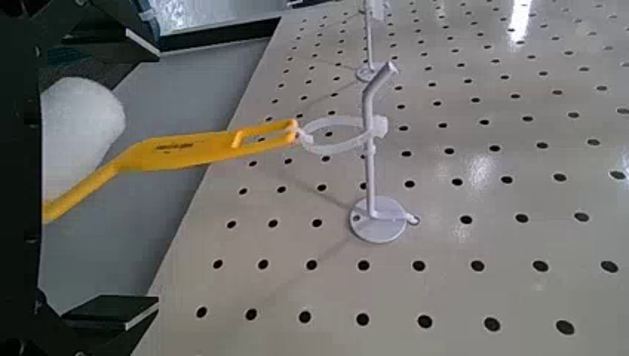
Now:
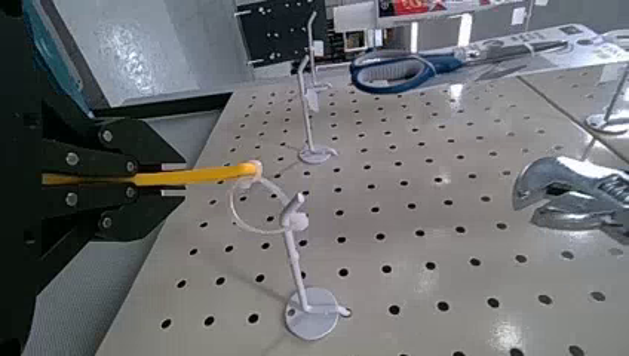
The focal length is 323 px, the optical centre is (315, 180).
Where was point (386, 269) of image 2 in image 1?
[456, 182]
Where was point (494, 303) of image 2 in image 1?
[583, 217]
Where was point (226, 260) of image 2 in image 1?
[286, 171]
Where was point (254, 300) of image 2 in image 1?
[317, 207]
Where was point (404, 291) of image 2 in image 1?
[477, 203]
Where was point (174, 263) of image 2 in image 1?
[234, 173]
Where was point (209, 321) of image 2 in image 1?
[273, 223]
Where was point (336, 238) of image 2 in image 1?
[400, 152]
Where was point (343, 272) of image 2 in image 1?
[409, 183]
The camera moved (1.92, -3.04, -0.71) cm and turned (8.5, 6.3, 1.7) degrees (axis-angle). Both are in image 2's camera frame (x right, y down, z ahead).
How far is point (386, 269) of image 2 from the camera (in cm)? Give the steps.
Same point in image 1: (456, 182)
Lens distortion: small
Without the rotation = (456, 182) rotated by (-8.5, -6.3, -1.7) degrees = (417, 226)
Disparity in y = 226 - 269 = -43 px
Pixels from centre = 226 - 180 = 46 px
Depth = (focal length * move down - pixels from centre * move ahead) / disparity = (323 * (-3.04) - 46 * (-0.71)) / (-43) = (-981.92 - (-32.66)) / (-43) = -949.26 / (-43) = 22.1 cm
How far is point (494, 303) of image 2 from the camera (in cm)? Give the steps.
Same point in image 1: (583, 217)
Lens distortion: small
Without the rotation = (583, 217) rotated by (-8.5, -6.3, -1.7) degrees = (535, 255)
Disparity in y = 255 - 303 = -48 px
Pixels from centre = 255 - 180 = 75 px
Depth = (focal length * move down - pixels from centre * move ahead) / disparity = (323 * (-3.04) - 75 * (-0.71)) / (-48) = (-981.92 - (-53.25)) / (-48) = -928.67 / (-48) = 19.3 cm
